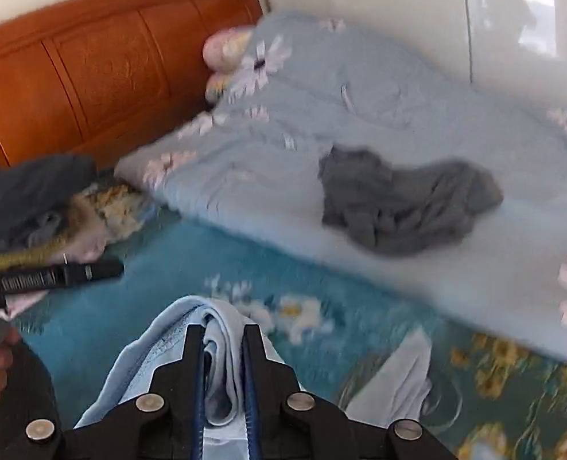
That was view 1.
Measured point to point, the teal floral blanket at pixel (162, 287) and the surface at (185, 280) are 40 mm apart.
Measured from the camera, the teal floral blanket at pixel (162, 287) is 582 mm away.
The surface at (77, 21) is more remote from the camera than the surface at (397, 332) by 416 mm.
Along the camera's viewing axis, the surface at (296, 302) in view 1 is 516 mm out.
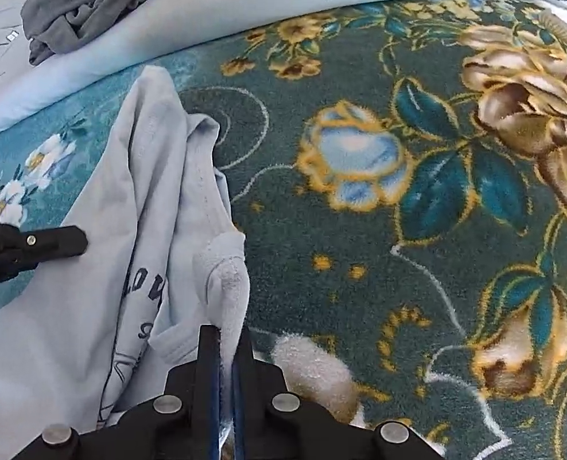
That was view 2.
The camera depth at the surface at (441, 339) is 151 mm.
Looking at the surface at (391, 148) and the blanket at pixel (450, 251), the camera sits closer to the blanket at pixel (450, 251).
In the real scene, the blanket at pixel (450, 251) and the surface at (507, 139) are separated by 89 mm, point to point.
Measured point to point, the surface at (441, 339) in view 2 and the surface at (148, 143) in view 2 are 206 mm apart.
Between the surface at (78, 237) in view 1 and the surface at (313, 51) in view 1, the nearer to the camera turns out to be the surface at (78, 237) in view 1.
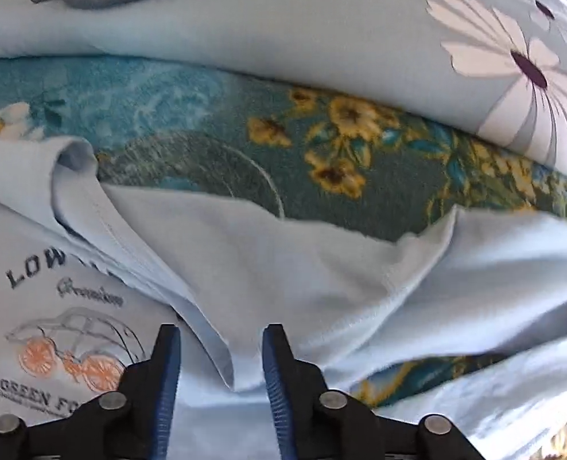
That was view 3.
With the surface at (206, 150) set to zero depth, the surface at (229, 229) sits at -46 mm.
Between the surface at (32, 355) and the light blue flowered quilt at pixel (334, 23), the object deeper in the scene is the light blue flowered quilt at pixel (334, 23).
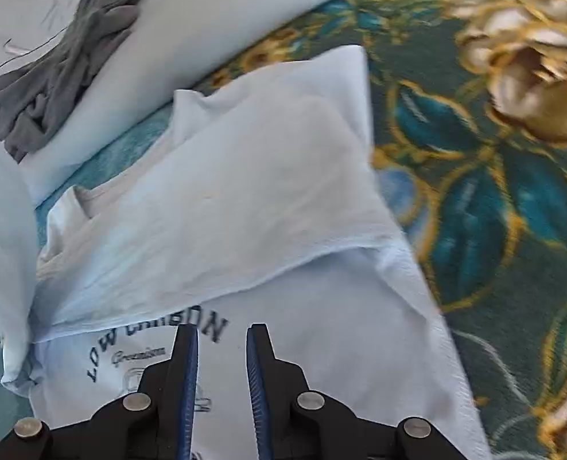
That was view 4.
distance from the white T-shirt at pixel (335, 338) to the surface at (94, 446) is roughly 113 mm
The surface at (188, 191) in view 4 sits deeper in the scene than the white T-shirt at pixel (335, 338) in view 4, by 56 mm.
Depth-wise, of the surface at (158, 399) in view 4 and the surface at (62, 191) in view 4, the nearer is the surface at (158, 399) in view 4.
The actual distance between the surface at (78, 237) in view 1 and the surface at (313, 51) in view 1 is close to 856 mm.
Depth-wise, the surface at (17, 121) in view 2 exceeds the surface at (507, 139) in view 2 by 191 mm.
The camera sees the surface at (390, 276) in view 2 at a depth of 171 mm.
